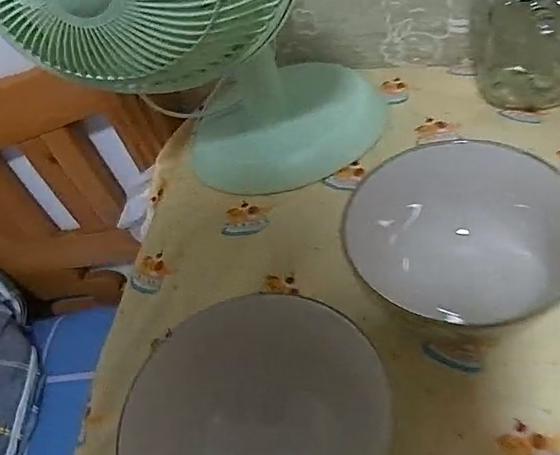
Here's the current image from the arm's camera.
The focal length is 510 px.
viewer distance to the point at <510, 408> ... 23.1 cm.
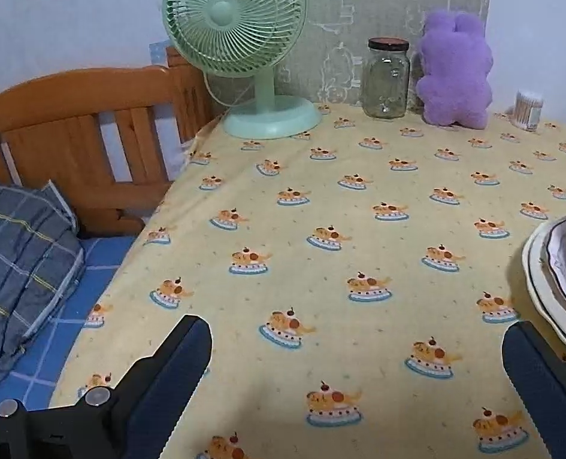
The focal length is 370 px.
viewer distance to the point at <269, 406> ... 23.4 cm.
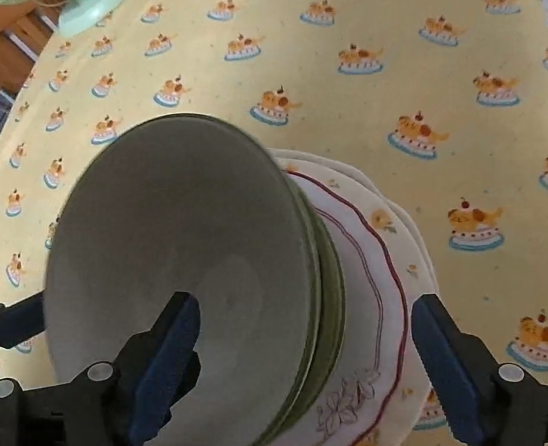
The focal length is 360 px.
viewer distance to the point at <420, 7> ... 27.6 cm.
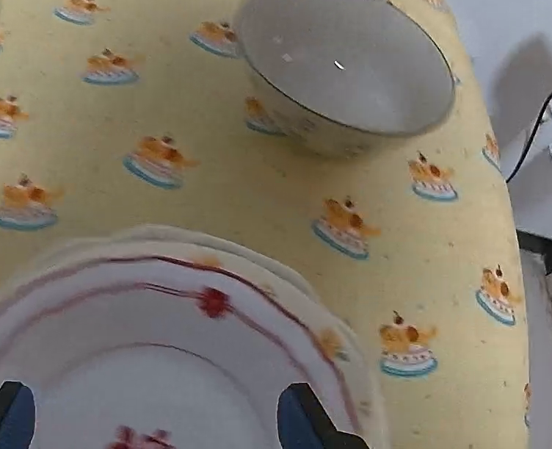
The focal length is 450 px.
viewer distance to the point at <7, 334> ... 15.4 cm.
